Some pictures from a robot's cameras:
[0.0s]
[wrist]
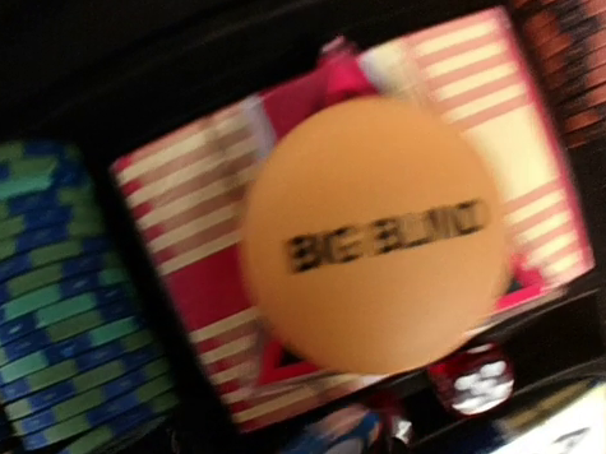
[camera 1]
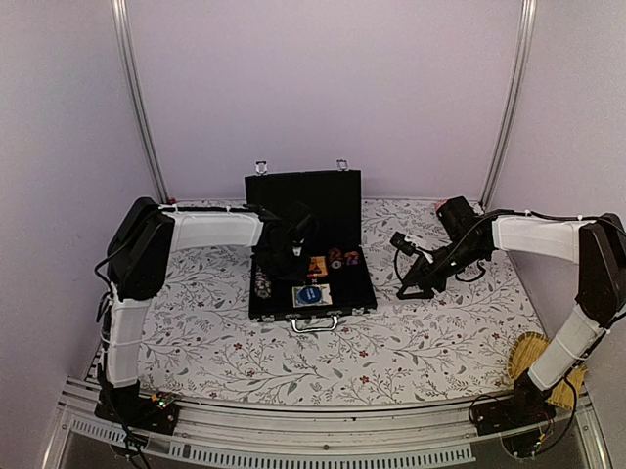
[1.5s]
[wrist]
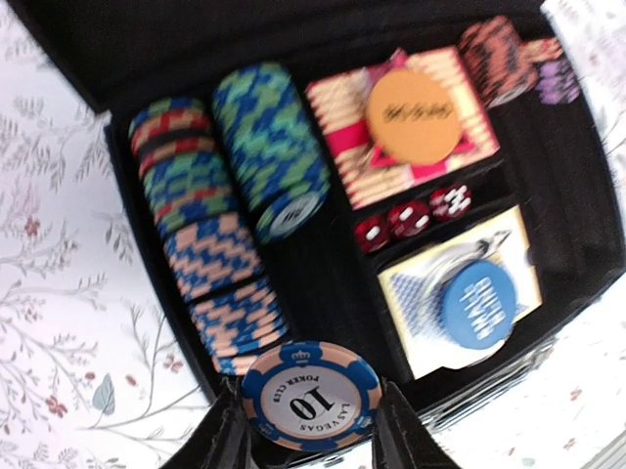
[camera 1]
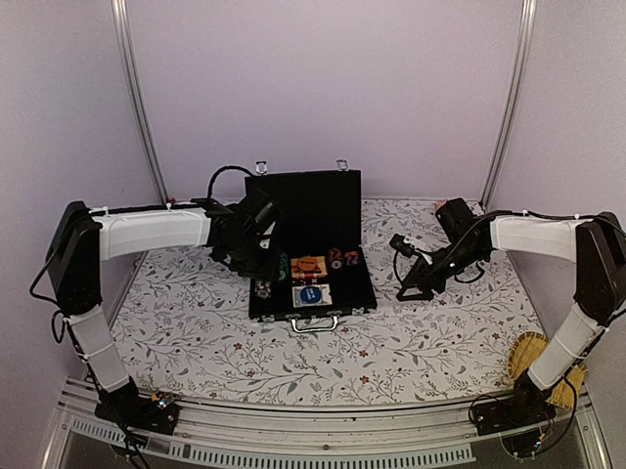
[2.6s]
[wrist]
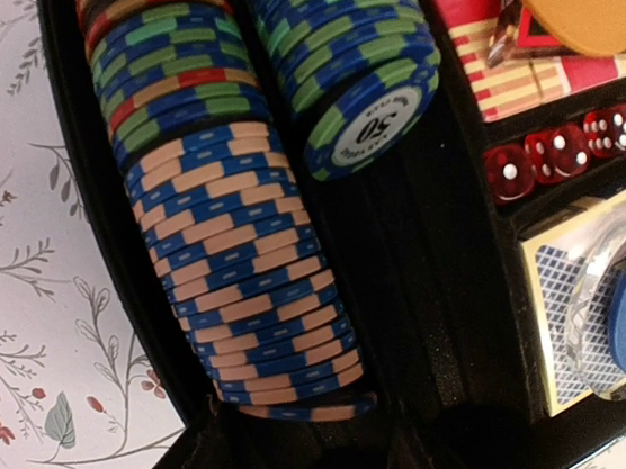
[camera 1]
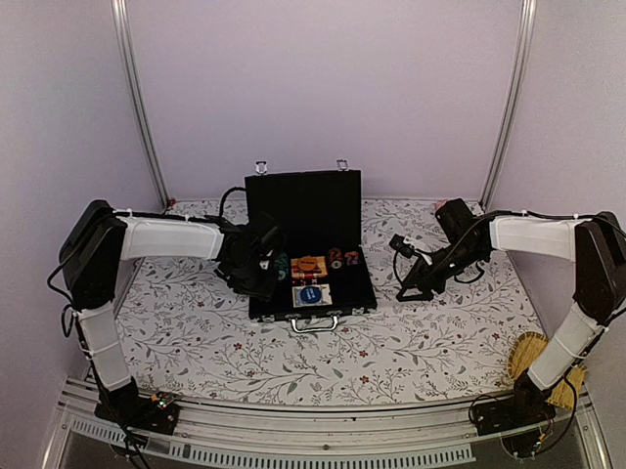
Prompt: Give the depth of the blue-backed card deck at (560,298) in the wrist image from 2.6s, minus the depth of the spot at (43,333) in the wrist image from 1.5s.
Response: -69 mm

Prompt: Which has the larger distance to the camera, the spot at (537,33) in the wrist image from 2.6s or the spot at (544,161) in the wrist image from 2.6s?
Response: the spot at (544,161) in the wrist image from 2.6s

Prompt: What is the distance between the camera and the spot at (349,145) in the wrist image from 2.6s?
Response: 88 mm

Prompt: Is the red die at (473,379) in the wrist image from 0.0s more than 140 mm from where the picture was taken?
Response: no

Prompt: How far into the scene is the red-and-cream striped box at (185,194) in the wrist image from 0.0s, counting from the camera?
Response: 82 mm

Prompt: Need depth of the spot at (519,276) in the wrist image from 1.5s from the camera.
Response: 166 mm

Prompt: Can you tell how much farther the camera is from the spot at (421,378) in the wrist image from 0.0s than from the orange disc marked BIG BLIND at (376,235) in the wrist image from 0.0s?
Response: 27 mm

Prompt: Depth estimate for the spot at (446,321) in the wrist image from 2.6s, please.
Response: 115 mm

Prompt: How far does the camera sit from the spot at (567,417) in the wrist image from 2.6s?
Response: 102 mm

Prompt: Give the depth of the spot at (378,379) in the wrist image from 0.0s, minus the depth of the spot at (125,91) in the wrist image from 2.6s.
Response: 20 mm

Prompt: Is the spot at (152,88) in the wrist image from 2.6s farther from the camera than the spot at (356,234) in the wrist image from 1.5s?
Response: no

